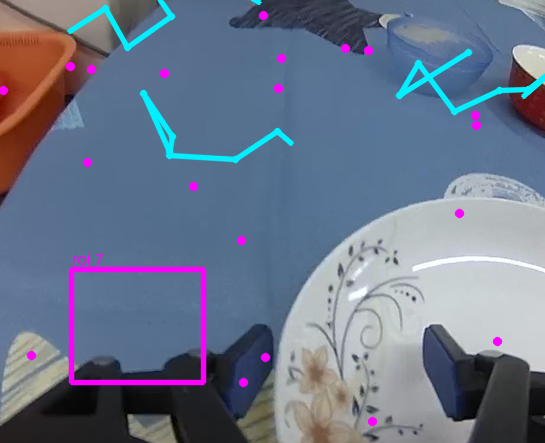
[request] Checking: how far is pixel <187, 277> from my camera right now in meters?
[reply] about 0.219 metres
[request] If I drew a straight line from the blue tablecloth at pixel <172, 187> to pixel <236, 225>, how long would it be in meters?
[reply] about 0.049 metres
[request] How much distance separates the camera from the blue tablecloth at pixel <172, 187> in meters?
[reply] about 0.262 metres
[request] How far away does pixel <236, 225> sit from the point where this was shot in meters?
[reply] about 0.244 metres
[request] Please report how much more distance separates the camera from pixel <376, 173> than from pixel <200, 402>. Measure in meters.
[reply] about 0.201 metres
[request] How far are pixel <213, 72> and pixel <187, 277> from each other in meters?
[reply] about 0.206 metres
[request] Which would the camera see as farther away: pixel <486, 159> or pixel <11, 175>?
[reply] pixel <11, 175>
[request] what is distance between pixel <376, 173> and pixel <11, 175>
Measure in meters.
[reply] about 0.442 metres
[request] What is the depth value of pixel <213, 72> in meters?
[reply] about 0.358 metres
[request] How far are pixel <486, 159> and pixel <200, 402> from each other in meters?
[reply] about 0.293 metres
